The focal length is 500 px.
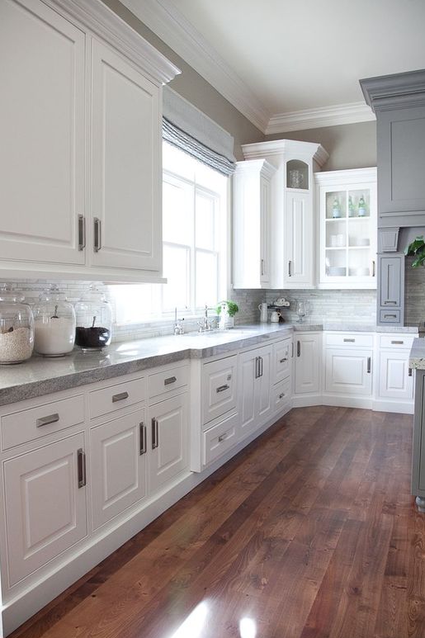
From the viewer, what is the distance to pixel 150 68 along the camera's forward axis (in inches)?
107

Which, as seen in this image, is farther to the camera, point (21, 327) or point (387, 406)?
point (387, 406)

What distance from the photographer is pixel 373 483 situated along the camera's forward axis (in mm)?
3206

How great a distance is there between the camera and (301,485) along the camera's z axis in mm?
3165

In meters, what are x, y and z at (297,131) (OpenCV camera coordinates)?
(0.97, -2.13, 5.74)

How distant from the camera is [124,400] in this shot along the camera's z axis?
233 cm

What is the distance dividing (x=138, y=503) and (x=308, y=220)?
368 centimetres

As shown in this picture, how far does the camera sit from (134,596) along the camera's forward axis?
200cm

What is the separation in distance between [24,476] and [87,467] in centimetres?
34

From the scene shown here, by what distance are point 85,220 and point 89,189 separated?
0.15 m

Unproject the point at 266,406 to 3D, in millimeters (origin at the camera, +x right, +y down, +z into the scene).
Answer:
(450, 735, 4242)

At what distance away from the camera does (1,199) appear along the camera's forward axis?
6.05ft

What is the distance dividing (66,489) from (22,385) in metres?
0.51

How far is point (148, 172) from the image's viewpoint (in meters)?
2.76

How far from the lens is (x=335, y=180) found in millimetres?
5319

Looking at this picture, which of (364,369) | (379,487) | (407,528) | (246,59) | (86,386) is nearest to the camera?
(86,386)

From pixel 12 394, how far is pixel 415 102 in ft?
15.3

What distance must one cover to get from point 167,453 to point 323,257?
3.34 m

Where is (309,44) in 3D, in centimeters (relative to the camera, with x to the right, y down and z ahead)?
(78, -222, 407)

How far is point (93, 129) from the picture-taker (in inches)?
91.2

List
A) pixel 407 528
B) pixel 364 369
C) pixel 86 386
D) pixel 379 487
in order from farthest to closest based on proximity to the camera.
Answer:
pixel 364 369 > pixel 379 487 > pixel 407 528 > pixel 86 386

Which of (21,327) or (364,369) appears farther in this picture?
(364,369)
